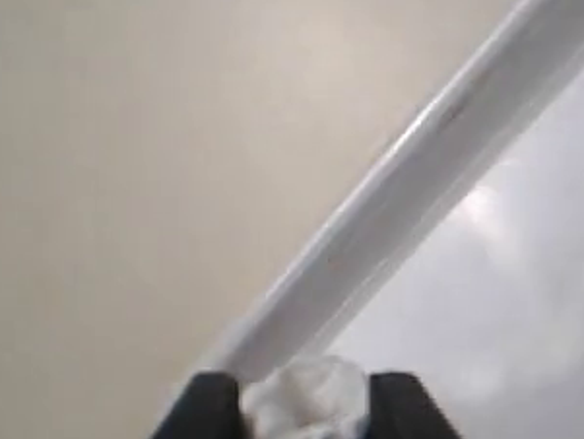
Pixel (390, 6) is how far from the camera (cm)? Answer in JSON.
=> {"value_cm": 24.3}
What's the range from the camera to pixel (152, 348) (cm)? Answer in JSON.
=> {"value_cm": 27.1}
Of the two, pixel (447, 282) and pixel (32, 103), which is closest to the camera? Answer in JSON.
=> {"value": "pixel (447, 282)"}
